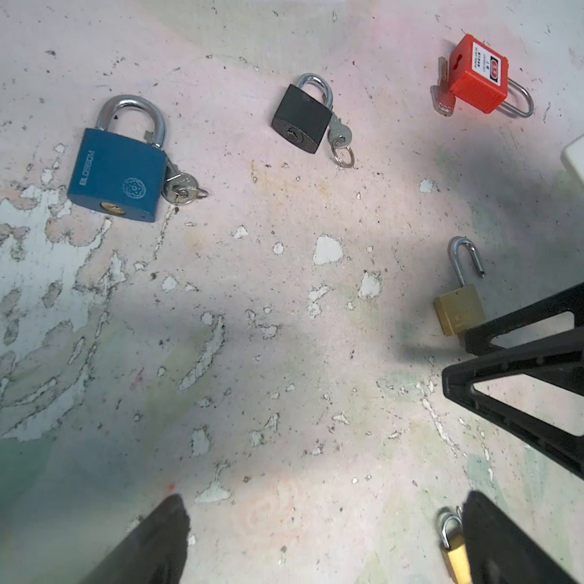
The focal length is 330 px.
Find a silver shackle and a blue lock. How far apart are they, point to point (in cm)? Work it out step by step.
Silver shackle: at (118, 102), depth: about 17.5 cm
Blue lock: at (118, 179), depth: about 15.9 cm
Offset in the image plane: about 4.6 cm
Depth offset = 17.5 - 15.9 = 1.6 cm
Total distance = sqrt(offset in the image plane^2 + depth offset^2) = sqrt(4.6^2 + 1.6^2) = 4.9 cm
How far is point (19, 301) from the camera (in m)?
0.15
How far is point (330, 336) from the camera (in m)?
0.20
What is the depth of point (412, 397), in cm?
21.3
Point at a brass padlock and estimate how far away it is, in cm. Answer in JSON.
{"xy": [458, 307], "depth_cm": 22.7}
